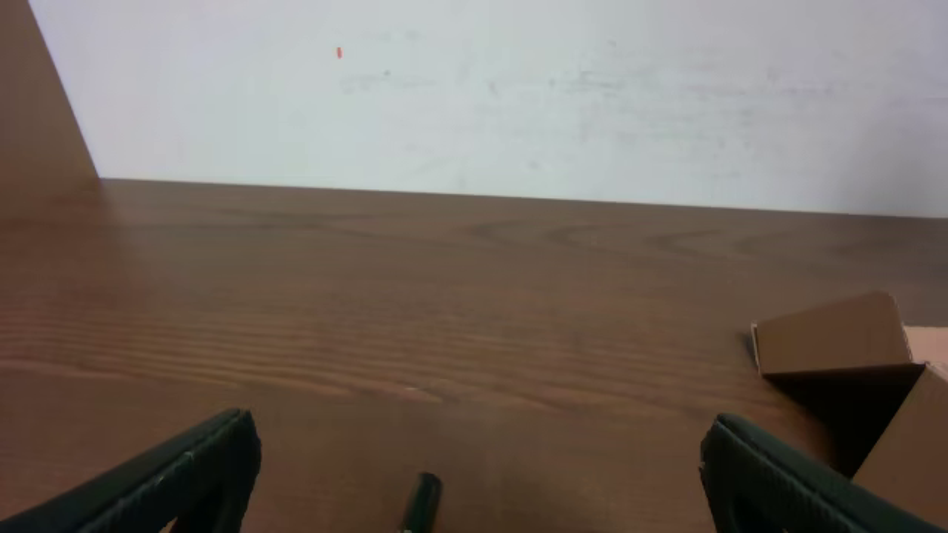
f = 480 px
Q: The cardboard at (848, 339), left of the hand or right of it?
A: Right
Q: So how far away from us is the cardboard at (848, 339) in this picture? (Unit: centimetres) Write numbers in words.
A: Twenty-eight centimetres
